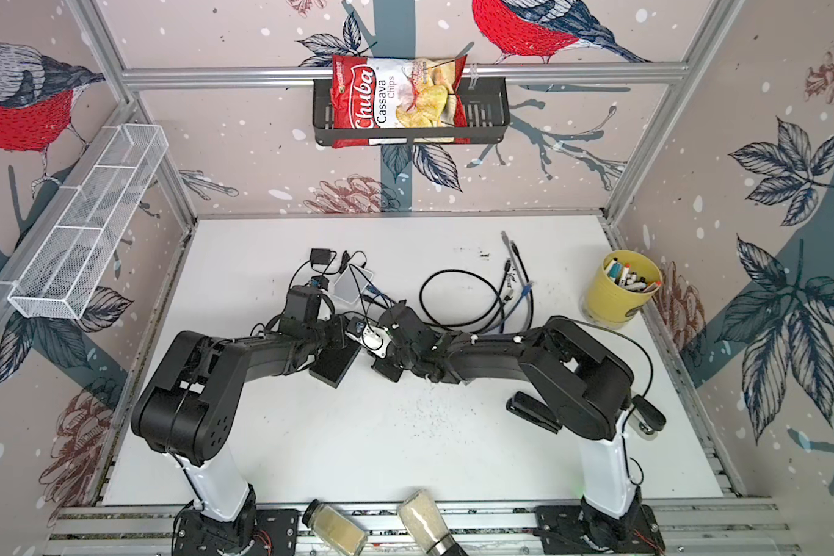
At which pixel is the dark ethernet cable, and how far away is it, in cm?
(514, 244), 117.6 cm
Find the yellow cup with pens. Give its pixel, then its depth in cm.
(624, 281), 93.9 cm
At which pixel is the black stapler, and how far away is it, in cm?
(528, 407), 85.6 cm
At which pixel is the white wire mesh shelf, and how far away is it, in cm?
(80, 241), 77.1 cm
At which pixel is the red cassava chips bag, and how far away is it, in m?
(377, 101), 0.913 m
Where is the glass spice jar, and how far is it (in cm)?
(345, 536), 70.8 cm
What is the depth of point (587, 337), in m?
0.557
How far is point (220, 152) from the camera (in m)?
1.136
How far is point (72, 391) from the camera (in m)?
0.830
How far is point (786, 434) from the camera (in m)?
0.745
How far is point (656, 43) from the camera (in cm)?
93.3
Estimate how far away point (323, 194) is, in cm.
125.5
